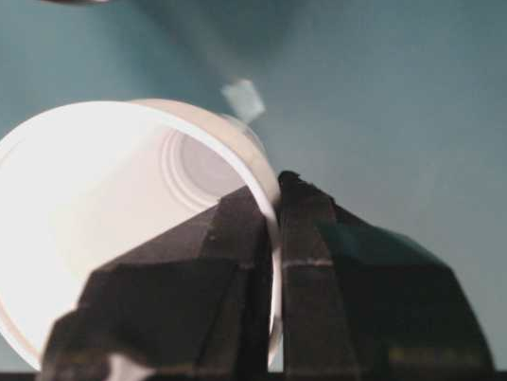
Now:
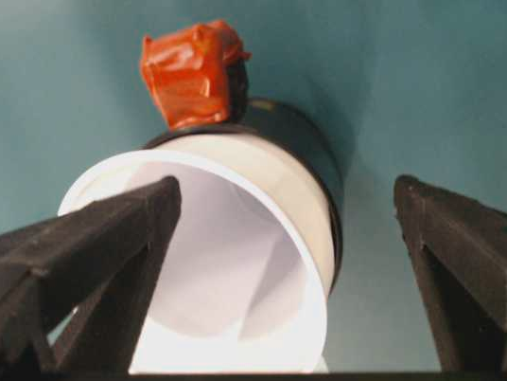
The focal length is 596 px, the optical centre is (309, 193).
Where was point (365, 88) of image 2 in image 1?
out of view
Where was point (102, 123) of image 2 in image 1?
out of view
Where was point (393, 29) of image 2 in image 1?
out of view
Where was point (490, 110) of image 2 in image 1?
out of view
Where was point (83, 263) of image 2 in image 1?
on the gripper
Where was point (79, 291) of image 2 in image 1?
on the gripper
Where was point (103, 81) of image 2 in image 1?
out of view
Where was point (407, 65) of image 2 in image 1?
out of view
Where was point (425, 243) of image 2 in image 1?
on the gripper
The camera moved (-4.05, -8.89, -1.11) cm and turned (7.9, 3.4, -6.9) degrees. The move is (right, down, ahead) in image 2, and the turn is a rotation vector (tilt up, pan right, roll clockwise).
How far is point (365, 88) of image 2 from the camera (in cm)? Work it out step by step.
Same point in image 1: out of view, so can't triangulate
Depth by eye ≈ 22.3 cm
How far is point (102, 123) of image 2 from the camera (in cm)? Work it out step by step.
Same point in image 1: out of view, so can't triangulate
Depth by eye ≈ 23.3 cm
